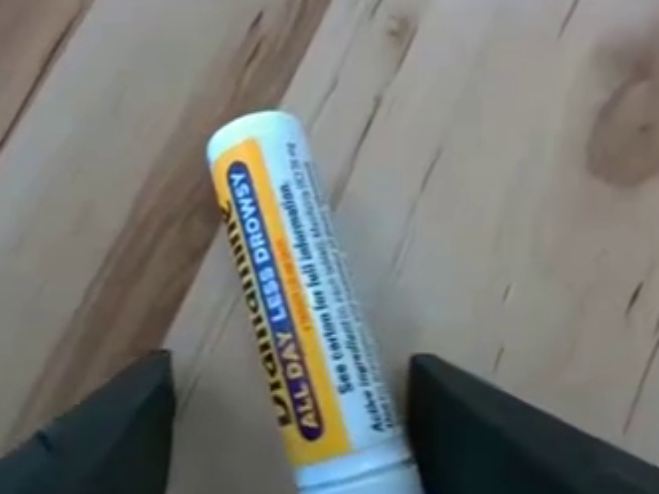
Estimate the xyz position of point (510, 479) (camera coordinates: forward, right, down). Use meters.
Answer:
(0.075, 0.020, 0.026)

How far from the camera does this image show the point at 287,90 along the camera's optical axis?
0.408ft

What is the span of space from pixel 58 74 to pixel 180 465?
0.077 meters

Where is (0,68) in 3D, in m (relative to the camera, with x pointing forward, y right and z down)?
(0.119, -0.064, -0.035)

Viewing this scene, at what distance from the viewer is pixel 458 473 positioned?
0.288 feet

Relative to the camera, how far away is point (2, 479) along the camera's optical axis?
0.059 metres

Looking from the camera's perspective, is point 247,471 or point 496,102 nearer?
point 247,471

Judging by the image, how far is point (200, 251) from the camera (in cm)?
11.3

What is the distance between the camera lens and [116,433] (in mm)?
71

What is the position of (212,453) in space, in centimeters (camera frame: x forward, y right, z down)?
(10.4, -2.0, 3.4)

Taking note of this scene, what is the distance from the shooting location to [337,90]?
12.6 centimetres

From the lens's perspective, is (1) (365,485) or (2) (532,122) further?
(2) (532,122)

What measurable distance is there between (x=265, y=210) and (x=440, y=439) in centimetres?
4.3

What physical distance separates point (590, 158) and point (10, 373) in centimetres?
11.2

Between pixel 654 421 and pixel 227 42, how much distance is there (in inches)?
4.01

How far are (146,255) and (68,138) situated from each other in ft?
0.091

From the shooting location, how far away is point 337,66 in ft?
0.416

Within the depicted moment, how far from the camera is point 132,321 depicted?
0.109 meters

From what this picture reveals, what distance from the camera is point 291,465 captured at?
9.8 cm
